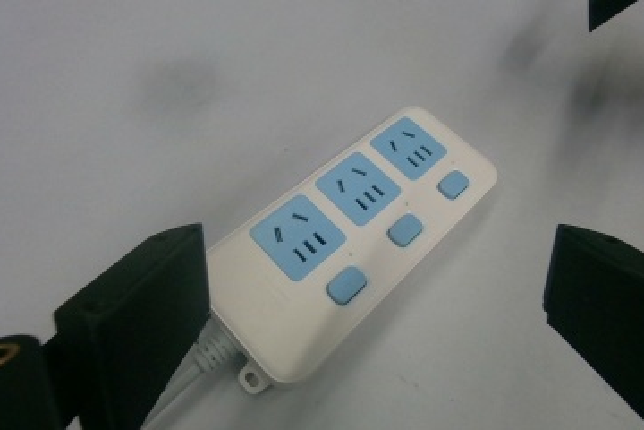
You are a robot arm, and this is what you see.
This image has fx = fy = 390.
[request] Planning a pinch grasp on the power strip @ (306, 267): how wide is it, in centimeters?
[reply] Approximately 7.0 cm
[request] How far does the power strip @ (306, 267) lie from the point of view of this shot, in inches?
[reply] Approximately 7.0 in
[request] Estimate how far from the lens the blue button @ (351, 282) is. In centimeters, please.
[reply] Approximately 17.7 cm
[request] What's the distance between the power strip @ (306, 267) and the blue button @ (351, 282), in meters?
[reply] Approximately 0.021 m
